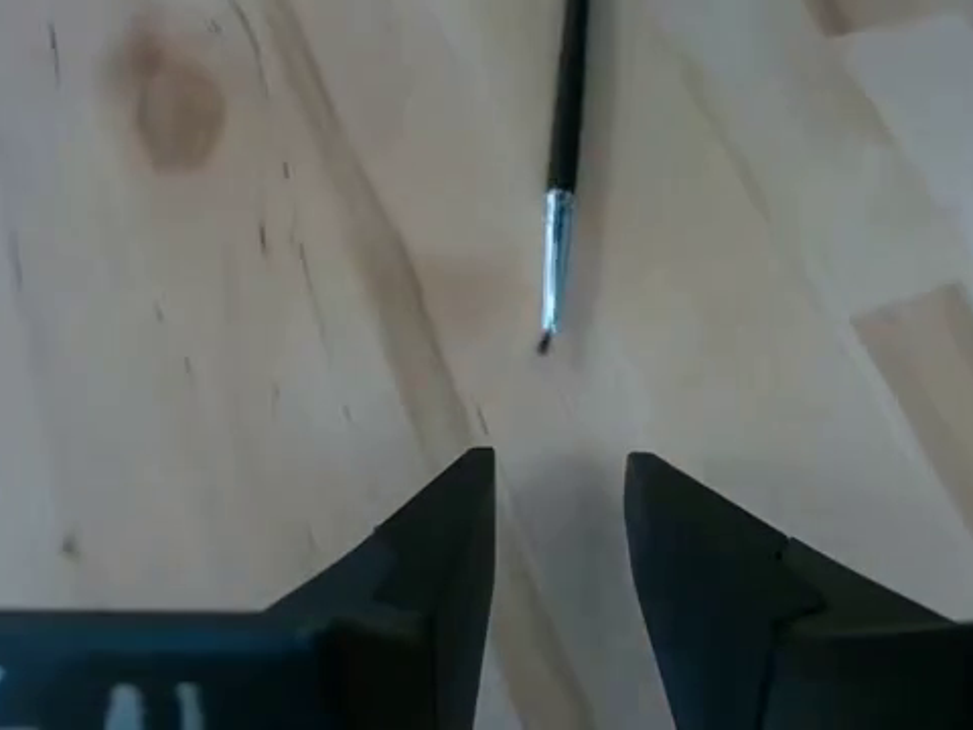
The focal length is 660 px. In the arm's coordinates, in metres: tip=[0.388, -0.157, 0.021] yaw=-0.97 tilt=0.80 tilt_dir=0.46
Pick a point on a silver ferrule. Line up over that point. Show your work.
Silver ferrule: at (556, 199)
Where the gripper would land: (558, 504)
Error right in the picture ≈ 0.000 m
Error up in the picture ≈ 0.064 m
Picture right, in the arm's axes = (cos(yaw), sin(yaw)) = (cos(-0.97), sin(-0.97)) = (0.565, -0.825)
Picture up, in the arm's axes = (-sin(yaw), cos(yaw)) = (0.825, 0.565)
Move = error right · picture right + error up · picture up = 0.000 · (0.565, -0.825) + 0.064 · (0.825, 0.565) = (0.053, 0.036) m
New position = tip + move = (0.388, -0.157) + (0.053, 0.036) = (0.441, -0.121) m
Distance to move = √(0.053² + 0.036²) = 0.064 m
Lined up before the move (within 0.02 m)? 0.064 ≥ 0.02, so no
